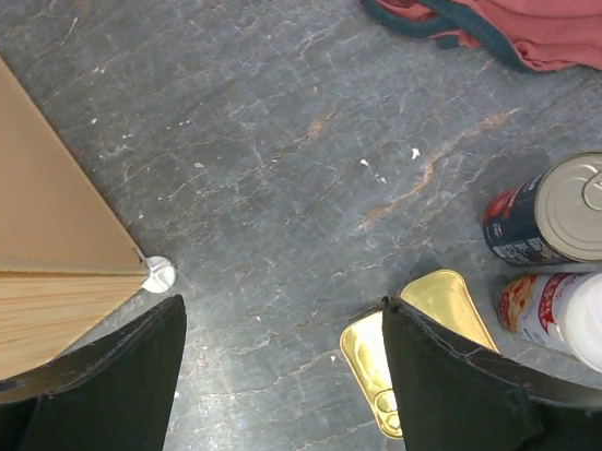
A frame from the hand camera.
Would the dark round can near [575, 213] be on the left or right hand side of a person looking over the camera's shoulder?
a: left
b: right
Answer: b
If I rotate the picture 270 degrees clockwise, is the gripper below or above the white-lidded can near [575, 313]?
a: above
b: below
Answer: b
